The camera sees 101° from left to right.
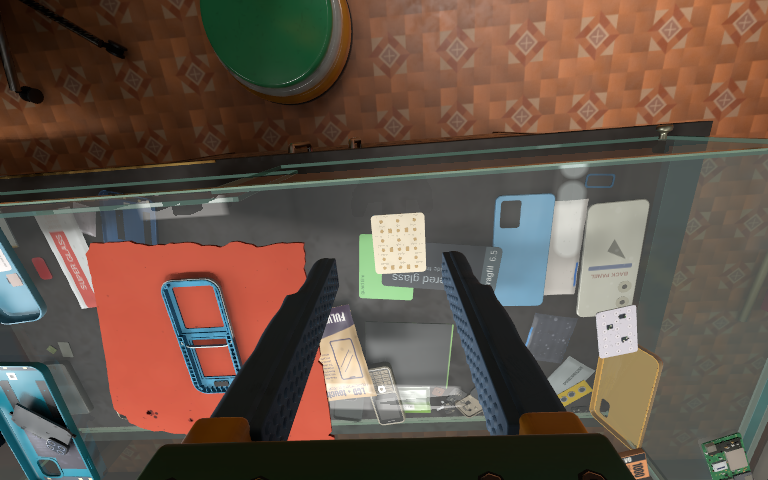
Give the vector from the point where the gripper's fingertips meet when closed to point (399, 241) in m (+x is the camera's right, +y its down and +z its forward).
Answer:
(0.009, -0.014, 0.068)

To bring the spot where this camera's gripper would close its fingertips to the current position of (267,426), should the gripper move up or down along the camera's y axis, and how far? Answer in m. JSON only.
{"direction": "down", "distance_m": 0.029}

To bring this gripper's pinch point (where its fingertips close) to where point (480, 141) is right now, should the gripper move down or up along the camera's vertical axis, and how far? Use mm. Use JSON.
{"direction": "up", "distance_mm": 132}

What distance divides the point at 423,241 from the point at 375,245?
0.118 ft

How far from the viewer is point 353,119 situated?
1.10 meters

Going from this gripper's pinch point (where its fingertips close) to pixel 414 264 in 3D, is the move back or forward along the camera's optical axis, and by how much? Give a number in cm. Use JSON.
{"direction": "forward", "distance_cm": 7.4}

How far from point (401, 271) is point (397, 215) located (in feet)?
0.15

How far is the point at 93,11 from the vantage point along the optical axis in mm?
1015

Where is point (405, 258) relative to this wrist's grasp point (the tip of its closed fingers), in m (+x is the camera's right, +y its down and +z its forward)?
(0.013, -0.001, 0.073)

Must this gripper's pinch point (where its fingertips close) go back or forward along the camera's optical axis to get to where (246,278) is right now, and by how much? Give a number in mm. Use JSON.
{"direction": "forward", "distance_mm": 81}

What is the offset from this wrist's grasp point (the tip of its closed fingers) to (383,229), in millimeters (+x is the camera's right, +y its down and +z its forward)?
(-3, -23, 66)

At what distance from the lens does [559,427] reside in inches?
2.58

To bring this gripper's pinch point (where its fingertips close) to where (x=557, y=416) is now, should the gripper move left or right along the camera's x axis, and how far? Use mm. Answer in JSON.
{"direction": "right", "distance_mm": 34}

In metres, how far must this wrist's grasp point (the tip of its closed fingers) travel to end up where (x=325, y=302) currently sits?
0.04

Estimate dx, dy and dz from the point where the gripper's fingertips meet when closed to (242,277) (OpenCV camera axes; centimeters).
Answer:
(-11.4, 1.4, 8.1)

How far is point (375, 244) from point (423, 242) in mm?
36

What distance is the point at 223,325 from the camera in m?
0.26

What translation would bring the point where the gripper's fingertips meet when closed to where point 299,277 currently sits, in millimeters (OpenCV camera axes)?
(-69, 14, 79)

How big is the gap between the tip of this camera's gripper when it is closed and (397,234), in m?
0.07

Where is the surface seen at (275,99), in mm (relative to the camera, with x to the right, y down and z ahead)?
(-339, -439, 987)
